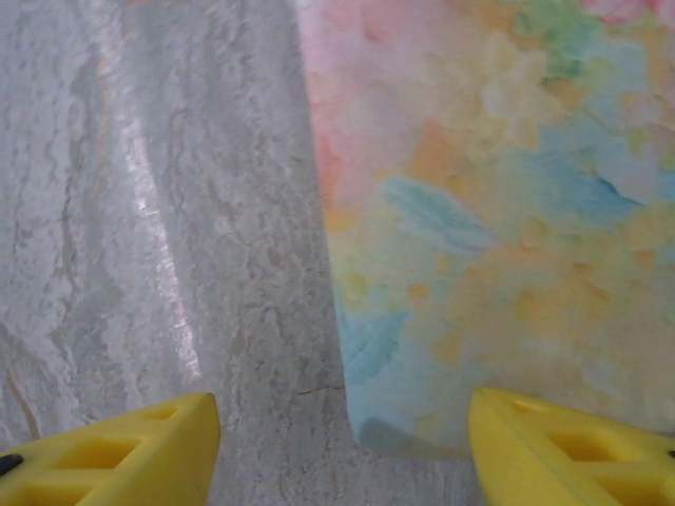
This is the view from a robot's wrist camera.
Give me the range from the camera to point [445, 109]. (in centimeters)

9.7

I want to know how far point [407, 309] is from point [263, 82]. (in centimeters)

6.9

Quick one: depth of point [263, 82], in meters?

0.105

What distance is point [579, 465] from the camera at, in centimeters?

6.0

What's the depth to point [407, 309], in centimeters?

10.3

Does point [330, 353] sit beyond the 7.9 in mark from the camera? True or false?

False

